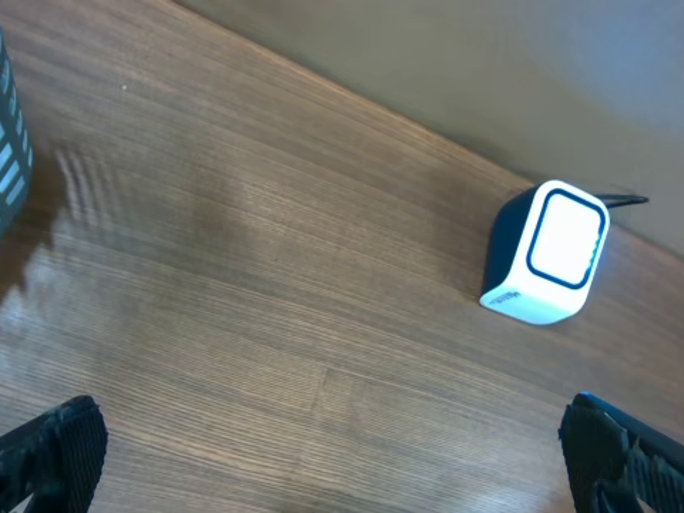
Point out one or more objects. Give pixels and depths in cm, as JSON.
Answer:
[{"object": "scanner", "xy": [549, 254], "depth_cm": 42.8}]

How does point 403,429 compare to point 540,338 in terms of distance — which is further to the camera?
point 540,338

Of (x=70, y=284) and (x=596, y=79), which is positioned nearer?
(x=70, y=284)

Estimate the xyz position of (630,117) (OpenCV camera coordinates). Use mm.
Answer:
(269, -130, 431)

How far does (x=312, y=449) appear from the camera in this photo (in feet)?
1.239

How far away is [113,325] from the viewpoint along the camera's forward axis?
0.352 metres

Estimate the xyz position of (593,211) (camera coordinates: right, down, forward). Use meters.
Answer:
(0.239, -0.043, 0.440)

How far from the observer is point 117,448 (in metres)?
0.330

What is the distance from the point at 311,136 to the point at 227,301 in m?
0.186

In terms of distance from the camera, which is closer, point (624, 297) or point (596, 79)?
point (596, 79)

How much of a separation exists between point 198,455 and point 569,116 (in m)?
0.448

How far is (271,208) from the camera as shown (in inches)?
16.70

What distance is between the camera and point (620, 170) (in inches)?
19.40

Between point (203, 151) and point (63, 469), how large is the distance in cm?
36.9

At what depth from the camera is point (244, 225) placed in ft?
1.347

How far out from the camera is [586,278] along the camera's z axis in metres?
0.440

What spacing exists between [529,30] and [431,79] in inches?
3.94

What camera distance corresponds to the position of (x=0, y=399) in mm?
314
